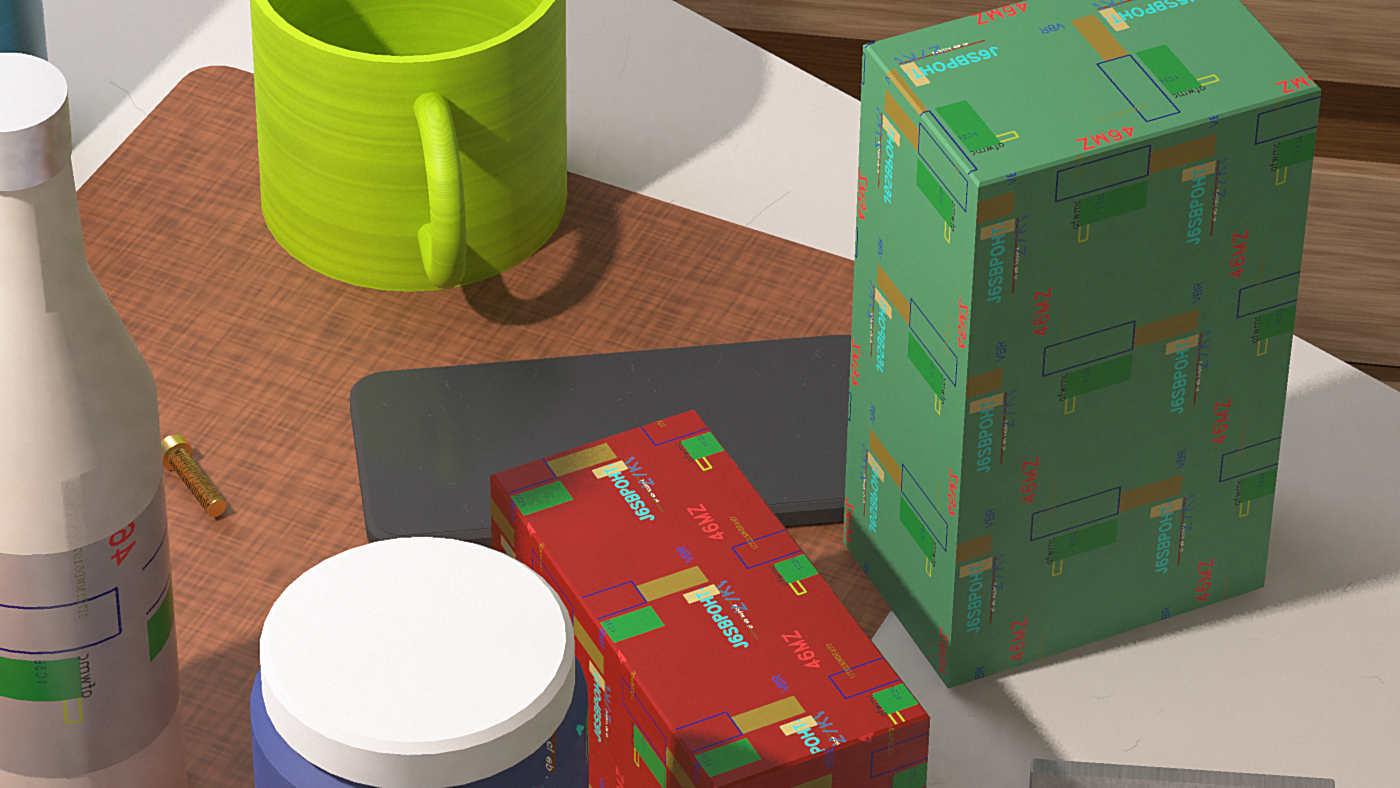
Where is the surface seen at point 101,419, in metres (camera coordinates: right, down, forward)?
(-0.142, 0.006, 1.192)

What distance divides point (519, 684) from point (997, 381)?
197mm

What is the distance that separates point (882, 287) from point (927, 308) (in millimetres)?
27

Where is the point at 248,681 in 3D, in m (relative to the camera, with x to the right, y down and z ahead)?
(-0.120, 0.076, 1.337)

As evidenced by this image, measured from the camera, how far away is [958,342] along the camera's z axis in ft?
4.150

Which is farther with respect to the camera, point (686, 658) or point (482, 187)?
point (482, 187)

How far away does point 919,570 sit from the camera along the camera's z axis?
4.372 feet

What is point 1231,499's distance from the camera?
1.340m

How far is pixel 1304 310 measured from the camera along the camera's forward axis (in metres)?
2.344

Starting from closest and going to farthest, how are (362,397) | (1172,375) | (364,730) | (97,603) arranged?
(364,730)
(97,603)
(1172,375)
(362,397)

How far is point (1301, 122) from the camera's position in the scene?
49.68 inches

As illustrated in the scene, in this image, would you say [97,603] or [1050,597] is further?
[1050,597]

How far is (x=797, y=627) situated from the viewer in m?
1.254

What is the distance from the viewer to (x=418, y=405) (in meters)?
1.410

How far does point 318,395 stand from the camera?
1426 millimetres

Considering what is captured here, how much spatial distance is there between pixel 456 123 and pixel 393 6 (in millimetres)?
90

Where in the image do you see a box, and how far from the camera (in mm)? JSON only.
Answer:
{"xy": [1071, 319], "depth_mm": 1270}

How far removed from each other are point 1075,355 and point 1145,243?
1.40 inches
